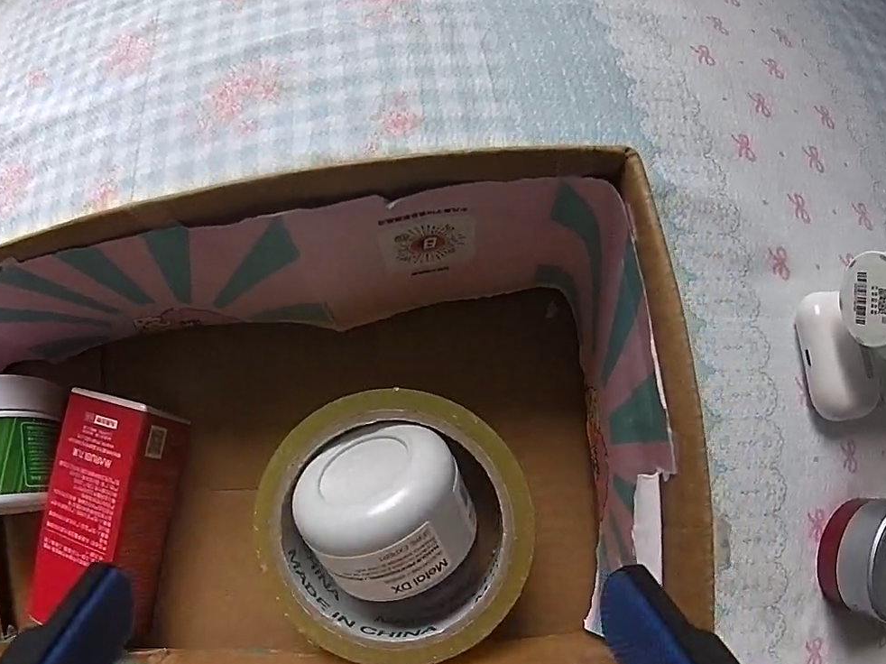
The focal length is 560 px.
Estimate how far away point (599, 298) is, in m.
0.167
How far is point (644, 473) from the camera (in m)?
0.136
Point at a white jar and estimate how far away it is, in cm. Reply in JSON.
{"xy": [385, 515], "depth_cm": 16.1}
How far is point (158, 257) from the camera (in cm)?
16.9
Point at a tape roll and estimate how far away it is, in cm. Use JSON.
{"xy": [435, 625], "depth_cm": 17.6}
